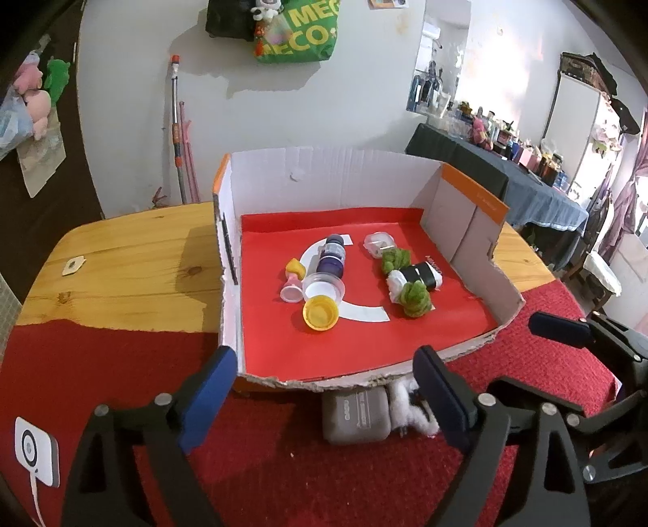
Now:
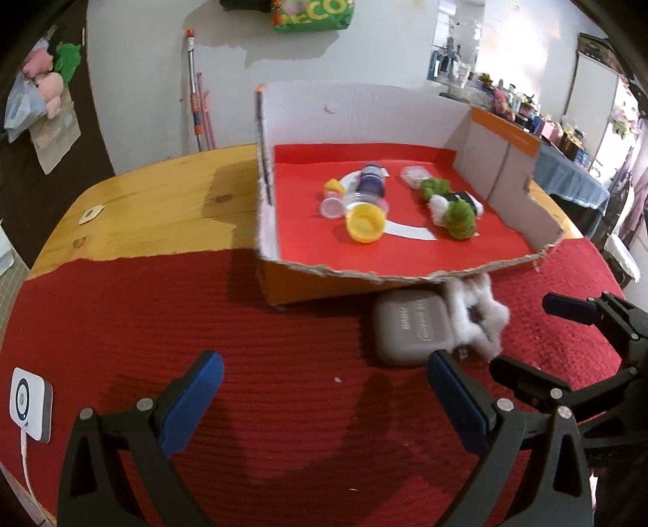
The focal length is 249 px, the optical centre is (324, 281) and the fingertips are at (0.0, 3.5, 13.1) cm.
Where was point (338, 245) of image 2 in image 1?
[296, 334]
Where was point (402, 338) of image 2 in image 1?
[344, 428]
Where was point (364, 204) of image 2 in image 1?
[319, 293]
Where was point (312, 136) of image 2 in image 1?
[277, 204]
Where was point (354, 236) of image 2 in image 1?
[311, 325]
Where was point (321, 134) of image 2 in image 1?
[287, 202]
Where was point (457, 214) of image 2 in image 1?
[411, 297]
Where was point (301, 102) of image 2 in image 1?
[267, 170]
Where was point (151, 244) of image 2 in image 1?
[131, 316]
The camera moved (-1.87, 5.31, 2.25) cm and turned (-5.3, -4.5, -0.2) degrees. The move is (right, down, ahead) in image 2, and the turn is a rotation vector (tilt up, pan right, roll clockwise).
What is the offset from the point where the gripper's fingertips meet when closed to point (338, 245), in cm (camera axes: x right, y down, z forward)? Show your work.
Same point in image 1: (296, 334)
Lens distortion: small
Without the rotation = (296, 334) rotated by (5.3, 4.5, 0.2) degrees = (316, 310)
Parallax in y = 310 − 245 = 65 px
Pixels from centre = 310 − 281 = 29 px
Depth = (focal length × move down − pixels from centre × move ahead) / parallax = (249 × 5.31 − 29 × 2.25) / 65 = (1322.19 − 65.25) / 65 = 1256.94 / 65 = 19.3 cm
Right of the camera = (x − centre x) × depth / focal length = (338 − 324) × 19.3 / 249 = 1.1 cm
Down from the camera = (y − centre y) × depth / focal length = (245 − 281) × 19.3 / 249 = -2.8 cm
Offset = (right, down, depth) − fingertips = (1.1, -2.8, 19.3) − (0.0, 3.5, 13.1) = (1.1, -6.3, 6.2) cm
Between the fingers? no
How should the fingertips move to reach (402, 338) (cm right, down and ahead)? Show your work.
Same point in image 1: (344, 428)
Lens distortion: too large to triangulate
Depth ≈ 13.1 cm
Right of the camera ≈ 4.3 cm
Down from the camera ≈ 3.2 cm
Offset = (right, down, depth) − fingertips = (4.3, 3.2, 13.1) − (0.0, 3.5, 13.1) = (4.3, -0.3, 0.0) cm
Between the fingers? maybe
